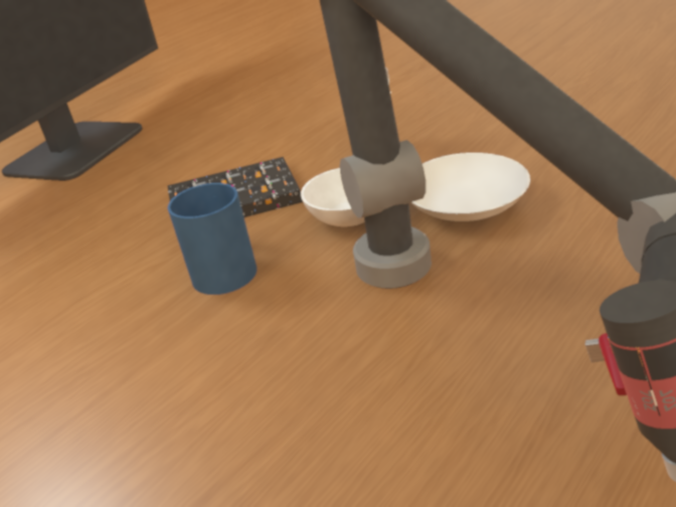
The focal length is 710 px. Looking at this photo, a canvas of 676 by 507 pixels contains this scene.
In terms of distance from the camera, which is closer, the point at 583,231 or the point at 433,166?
the point at 583,231

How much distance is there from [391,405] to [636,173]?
295 mm

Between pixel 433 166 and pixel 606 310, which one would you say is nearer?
pixel 606 310

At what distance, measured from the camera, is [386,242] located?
0.790 m

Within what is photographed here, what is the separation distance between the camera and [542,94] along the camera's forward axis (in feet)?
1.933

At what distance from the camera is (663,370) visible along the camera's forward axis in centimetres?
36.0

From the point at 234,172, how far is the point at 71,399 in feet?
1.501

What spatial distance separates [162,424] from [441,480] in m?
0.274

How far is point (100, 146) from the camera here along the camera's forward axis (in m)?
1.279

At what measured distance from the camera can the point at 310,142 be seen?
1182 mm

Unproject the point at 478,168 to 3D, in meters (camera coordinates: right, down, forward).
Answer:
(0.195, -0.118, 0.977)

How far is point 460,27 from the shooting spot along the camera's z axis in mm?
618

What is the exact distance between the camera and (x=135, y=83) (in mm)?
1590

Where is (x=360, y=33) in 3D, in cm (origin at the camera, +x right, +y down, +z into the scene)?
(2.2, -21.7, 69.4)

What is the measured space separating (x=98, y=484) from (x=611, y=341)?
46.7cm

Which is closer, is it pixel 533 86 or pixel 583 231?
pixel 533 86

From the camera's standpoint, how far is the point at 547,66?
1.311 m
